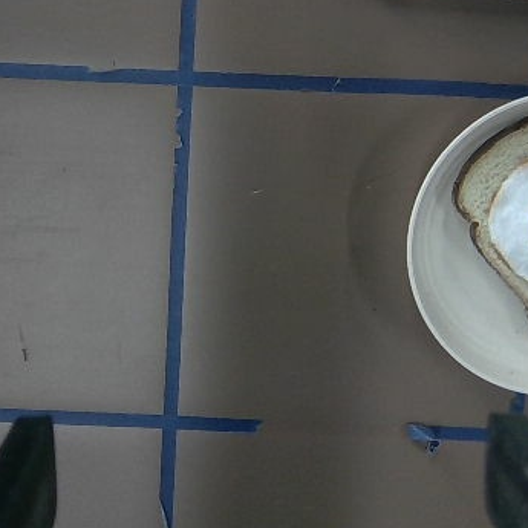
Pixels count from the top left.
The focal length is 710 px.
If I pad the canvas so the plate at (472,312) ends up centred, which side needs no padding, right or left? left
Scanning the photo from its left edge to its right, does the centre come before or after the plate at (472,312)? before
